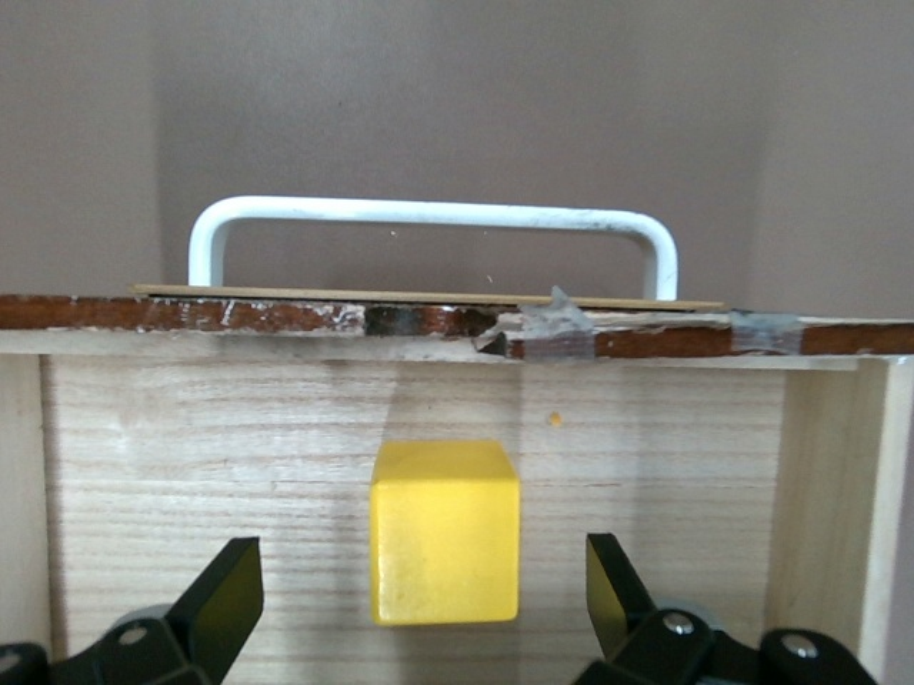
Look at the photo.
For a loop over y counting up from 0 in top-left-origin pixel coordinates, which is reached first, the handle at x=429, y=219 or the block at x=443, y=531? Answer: the handle
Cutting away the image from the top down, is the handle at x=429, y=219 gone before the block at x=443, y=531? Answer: yes
